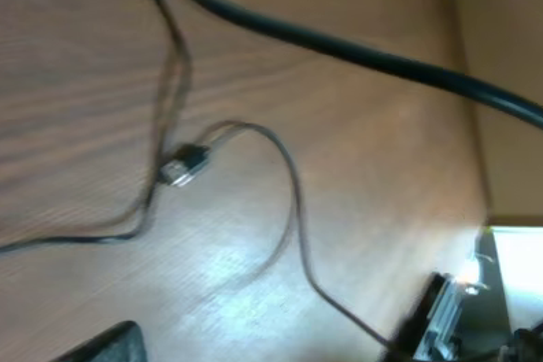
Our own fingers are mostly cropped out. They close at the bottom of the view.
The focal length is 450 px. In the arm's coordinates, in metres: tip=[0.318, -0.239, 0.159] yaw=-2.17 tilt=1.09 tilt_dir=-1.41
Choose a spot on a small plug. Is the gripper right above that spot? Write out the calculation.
Small plug: pixel (188, 161)
Where the gripper would land: (8, 311)
Gap right in the image ≈ 0.085 m
Gap up in the image ≈ 0.088 m
Image right, in the arm's axes = (cos(yaw), sin(yaw)) = (cos(-2.17), sin(-2.17)) = (-0.564, -0.826)
Image up, in the arm's axes = (-sin(yaw), cos(yaw)) = (0.826, -0.564)
Move = gap right × image right + gap up × image up = 0.085 × (-0.564, -0.826) + 0.088 × (0.826, -0.564) = (0.025, -0.120) m
Target = tip + move = (0.318, -0.239) + (0.025, -0.120) = (0.343, -0.359) m
Distance to move = √(0.025² + (-0.120)²) = 0.123 m
Lined up (within 0.02 m)? 0.123 ≥ 0.02, so no
